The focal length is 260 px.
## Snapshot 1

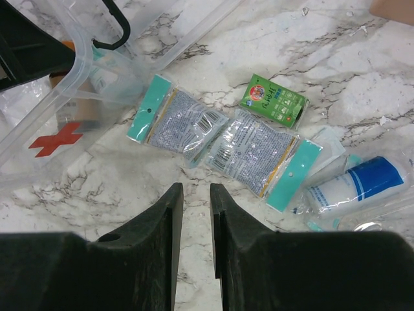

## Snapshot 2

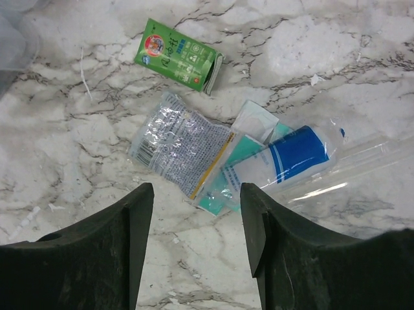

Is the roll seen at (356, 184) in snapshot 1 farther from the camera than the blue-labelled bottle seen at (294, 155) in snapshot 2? yes
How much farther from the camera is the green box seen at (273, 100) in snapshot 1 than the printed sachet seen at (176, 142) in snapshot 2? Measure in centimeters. 3.5cm
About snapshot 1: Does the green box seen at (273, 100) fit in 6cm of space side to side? yes
